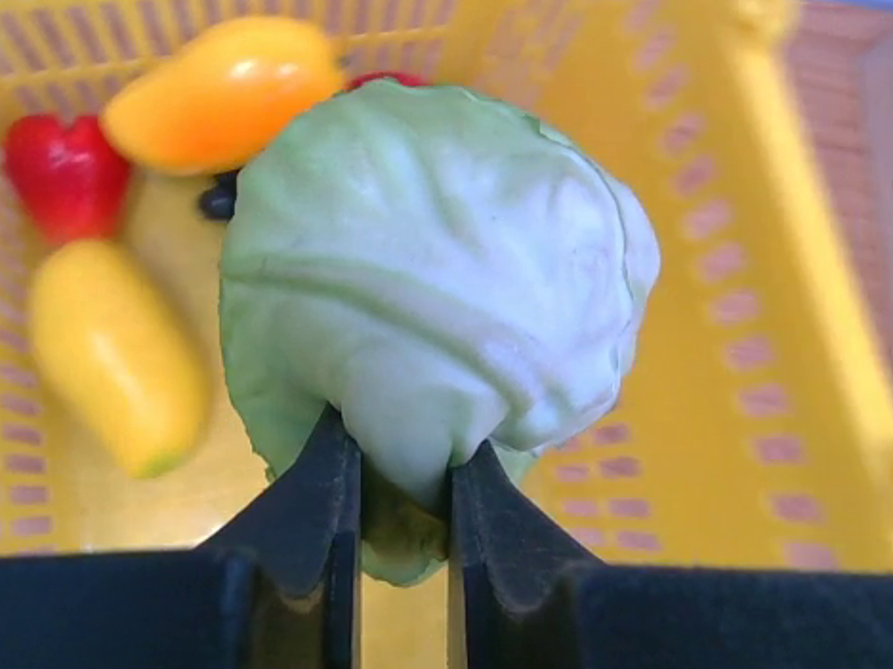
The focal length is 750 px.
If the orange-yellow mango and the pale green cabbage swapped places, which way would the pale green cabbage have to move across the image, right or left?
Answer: left
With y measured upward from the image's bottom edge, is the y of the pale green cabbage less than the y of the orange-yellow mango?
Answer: yes
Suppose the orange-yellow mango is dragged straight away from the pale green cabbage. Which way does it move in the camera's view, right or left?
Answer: left
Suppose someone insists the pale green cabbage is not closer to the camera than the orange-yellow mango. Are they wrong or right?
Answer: wrong
